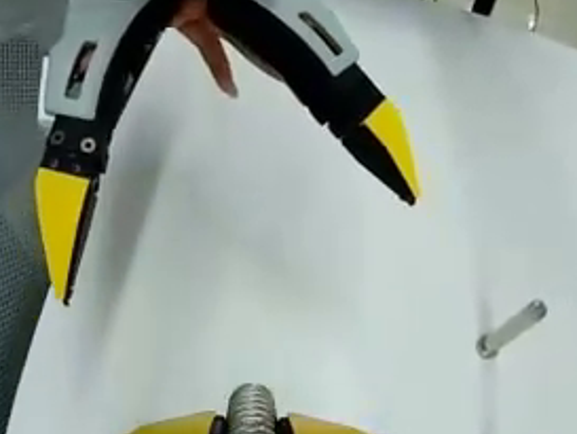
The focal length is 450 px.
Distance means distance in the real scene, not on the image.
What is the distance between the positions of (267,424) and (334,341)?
138 millimetres

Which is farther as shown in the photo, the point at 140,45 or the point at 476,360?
the point at 476,360

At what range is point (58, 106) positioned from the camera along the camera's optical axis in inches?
5.88

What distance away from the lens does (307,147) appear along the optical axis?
328mm

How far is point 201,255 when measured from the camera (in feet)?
0.867

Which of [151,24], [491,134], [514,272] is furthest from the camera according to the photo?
[491,134]

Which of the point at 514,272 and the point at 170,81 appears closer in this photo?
the point at 514,272

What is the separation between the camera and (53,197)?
147 mm

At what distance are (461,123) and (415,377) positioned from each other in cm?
23.4

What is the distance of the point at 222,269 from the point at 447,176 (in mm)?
187

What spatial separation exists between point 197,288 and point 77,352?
3.08 inches

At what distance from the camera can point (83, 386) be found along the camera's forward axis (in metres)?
0.208

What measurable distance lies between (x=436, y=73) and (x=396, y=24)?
9.2cm

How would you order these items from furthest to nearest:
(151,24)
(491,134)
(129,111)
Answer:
(491,134), (129,111), (151,24)

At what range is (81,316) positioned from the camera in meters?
0.230

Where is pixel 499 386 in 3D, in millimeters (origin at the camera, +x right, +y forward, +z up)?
(131, 239, -102)

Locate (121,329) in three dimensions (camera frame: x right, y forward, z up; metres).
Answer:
(-0.091, 0.230, -0.062)

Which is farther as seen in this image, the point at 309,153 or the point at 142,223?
the point at 309,153

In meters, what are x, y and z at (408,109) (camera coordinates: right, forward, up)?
(0.106, 0.373, 0.093)

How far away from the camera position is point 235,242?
0.273 m

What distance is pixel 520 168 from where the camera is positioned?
1.158 ft

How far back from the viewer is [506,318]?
267mm

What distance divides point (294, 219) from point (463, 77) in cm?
26.3
